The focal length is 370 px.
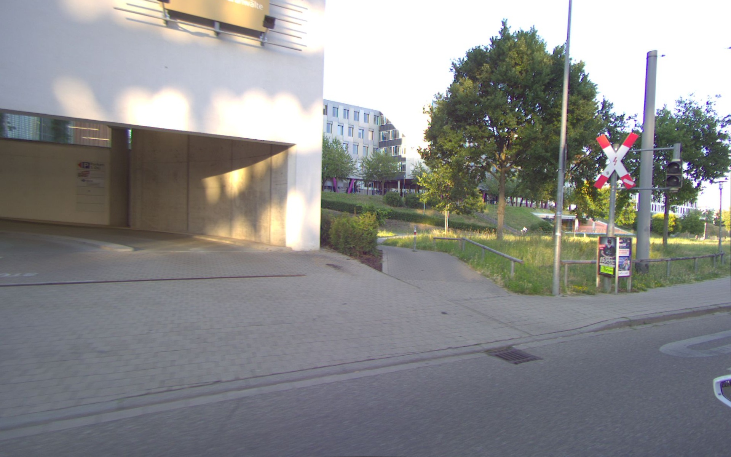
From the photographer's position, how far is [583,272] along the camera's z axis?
1072 cm

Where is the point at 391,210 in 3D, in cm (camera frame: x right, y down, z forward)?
(352, -310, 5802)

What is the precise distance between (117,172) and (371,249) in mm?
13788

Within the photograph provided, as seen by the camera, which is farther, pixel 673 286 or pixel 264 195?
pixel 264 195

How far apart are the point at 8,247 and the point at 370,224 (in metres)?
10.1

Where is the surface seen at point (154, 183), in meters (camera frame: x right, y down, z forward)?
(-9.45, -2.03, 16.59)

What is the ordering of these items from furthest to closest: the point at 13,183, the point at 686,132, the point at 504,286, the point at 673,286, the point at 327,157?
the point at 327,157, the point at 686,132, the point at 13,183, the point at 673,286, the point at 504,286

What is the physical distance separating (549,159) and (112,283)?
18.1 meters

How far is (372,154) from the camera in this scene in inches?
2971

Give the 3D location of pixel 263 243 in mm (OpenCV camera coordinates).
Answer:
(-3684, 395, 13130)

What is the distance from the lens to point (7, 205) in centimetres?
1662

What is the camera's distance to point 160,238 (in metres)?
13.2

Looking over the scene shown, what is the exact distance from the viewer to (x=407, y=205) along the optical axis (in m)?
66.0

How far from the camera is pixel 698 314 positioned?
697 cm

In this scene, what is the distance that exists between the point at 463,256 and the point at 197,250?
848 centimetres

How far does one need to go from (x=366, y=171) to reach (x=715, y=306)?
6722 cm

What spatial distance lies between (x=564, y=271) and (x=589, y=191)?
59.8ft

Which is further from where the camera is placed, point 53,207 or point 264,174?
point 53,207

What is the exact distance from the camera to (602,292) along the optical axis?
8480mm

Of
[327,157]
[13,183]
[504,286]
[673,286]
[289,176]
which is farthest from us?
[327,157]

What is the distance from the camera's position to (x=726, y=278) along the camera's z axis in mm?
11045

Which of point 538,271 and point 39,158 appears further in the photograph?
point 39,158

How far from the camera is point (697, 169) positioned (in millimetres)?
24700
